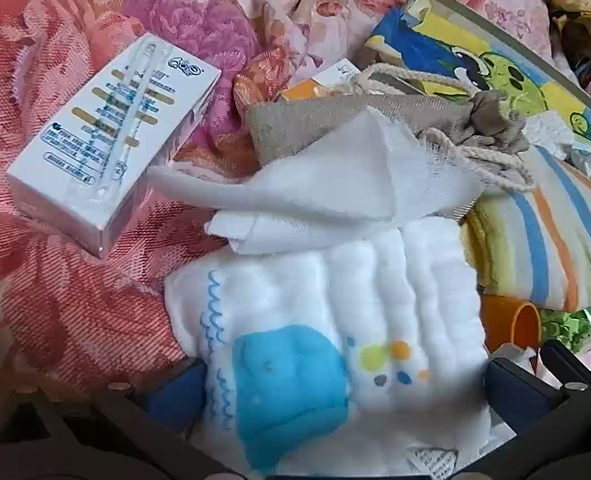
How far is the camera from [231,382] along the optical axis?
0.435 ft

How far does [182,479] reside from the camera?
61 millimetres

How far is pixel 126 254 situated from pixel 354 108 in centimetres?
12.2

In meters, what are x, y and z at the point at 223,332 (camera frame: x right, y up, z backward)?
(-0.025, -0.031, -0.140)

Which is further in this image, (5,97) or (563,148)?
(563,148)

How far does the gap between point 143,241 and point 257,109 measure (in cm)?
7.8

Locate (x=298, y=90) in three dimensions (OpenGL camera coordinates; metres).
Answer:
(0.000, 0.080, -0.217)

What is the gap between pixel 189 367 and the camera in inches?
5.11

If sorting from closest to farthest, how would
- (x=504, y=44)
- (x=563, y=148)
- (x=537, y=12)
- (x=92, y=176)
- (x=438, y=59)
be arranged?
(x=92, y=176) → (x=563, y=148) → (x=438, y=59) → (x=504, y=44) → (x=537, y=12)

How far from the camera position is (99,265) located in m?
0.154

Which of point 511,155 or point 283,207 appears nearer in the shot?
point 283,207

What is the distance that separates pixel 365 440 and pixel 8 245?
0.152m

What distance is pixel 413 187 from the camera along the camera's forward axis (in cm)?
14.3

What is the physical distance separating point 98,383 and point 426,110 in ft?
0.590

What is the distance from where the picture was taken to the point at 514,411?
0.105m

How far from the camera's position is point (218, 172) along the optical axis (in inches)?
8.32

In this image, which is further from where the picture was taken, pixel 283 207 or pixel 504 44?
pixel 504 44

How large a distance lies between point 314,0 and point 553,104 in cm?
32.1

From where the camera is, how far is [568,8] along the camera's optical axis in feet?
1.666

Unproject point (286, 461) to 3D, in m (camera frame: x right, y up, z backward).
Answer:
(-0.005, -0.071, -0.124)

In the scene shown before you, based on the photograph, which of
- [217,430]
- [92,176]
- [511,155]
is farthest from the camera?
[511,155]

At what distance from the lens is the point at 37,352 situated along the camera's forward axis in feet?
0.392

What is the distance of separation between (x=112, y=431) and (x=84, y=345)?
6.2 centimetres
